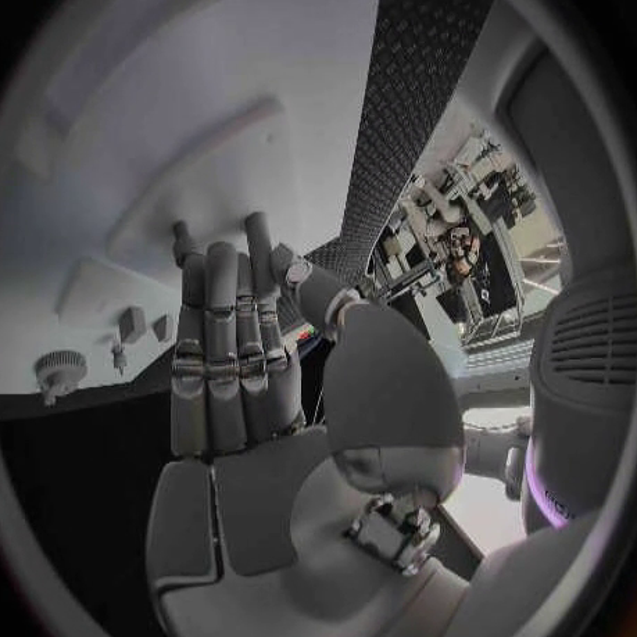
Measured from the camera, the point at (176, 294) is 134mm away.
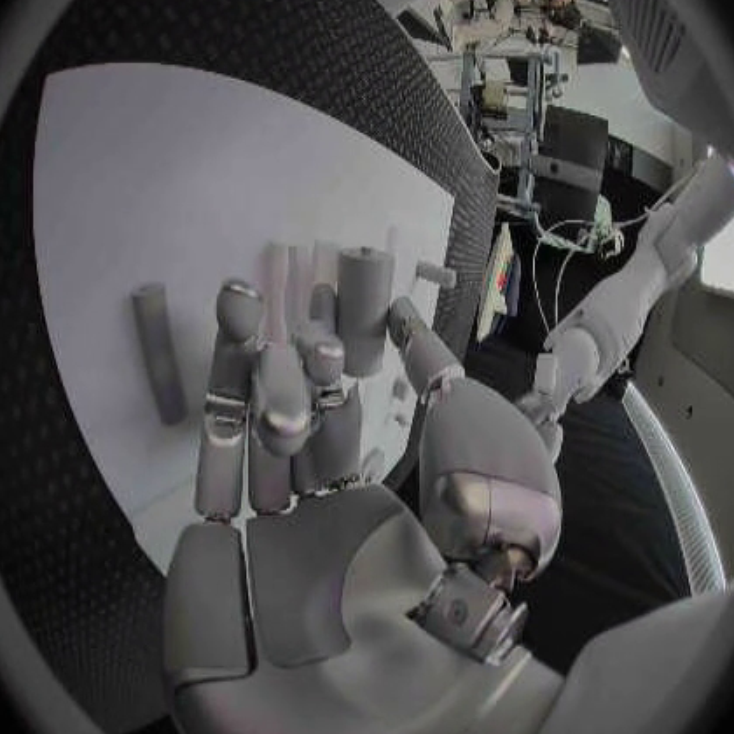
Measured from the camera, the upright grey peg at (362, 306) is 128mm away.
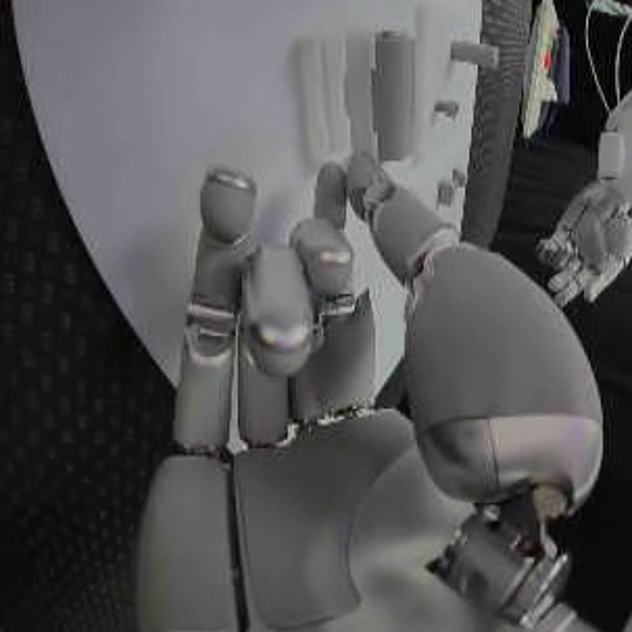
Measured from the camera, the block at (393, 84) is 122mm away.
